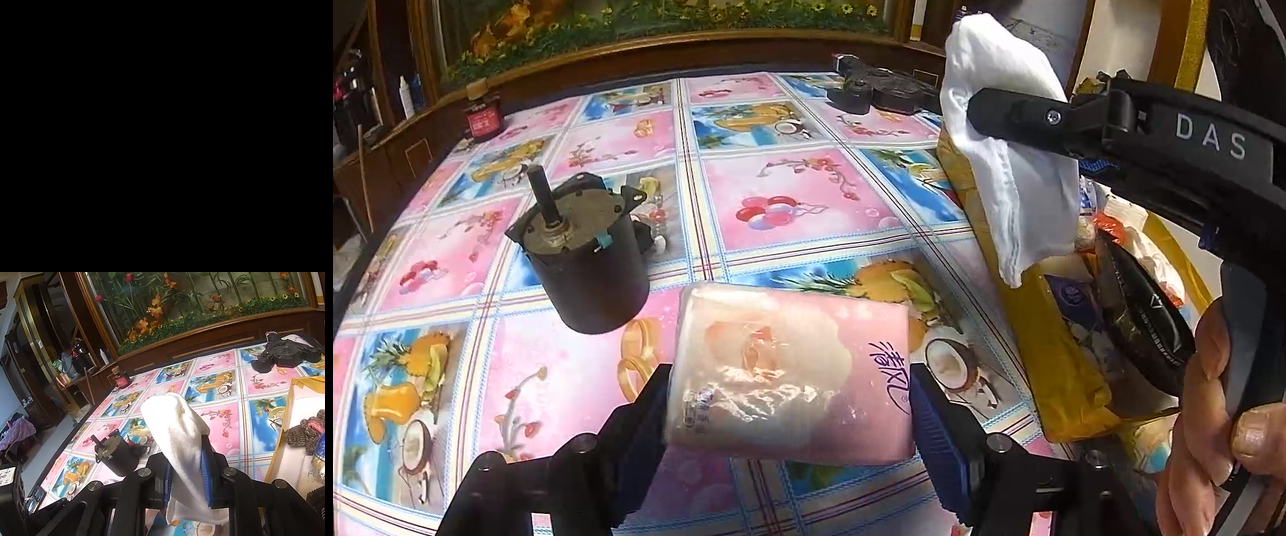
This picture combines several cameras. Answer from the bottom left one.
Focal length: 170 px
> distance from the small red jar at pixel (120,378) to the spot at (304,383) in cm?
61.9 centimetres
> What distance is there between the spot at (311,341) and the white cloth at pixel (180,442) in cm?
56.4 centimetres
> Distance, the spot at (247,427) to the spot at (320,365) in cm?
26.3 centimetres
